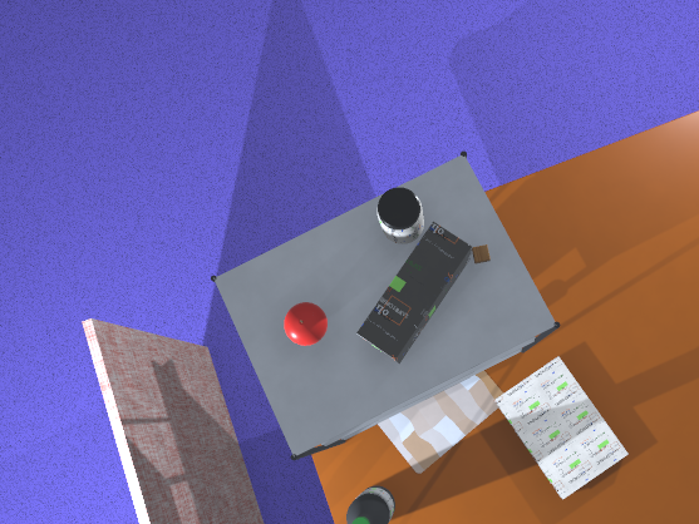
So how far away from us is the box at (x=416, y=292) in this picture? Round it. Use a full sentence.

From the viewpoint of this photo, the box at (x=416, y=292) is 3 feet away.

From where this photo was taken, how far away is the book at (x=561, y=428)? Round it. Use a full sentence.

The image puts the book at (x=561, y=428) at a depth of 5 feet.

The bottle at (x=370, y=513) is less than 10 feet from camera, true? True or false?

true

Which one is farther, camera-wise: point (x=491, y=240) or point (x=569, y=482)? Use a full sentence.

Comparing how far point (x=491, y=240) and point (x=569, y=482) are from the camera, the farther is point (x=569, y=482).

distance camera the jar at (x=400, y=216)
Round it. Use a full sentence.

From where the picture was taken, the jar at (x=400, y=216) is about 3 feet away.

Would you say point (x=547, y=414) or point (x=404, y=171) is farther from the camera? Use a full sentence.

Of point (x=547, y=414) and point (x=404, y=171), the more remote from the camera is point (x=404, y=171).

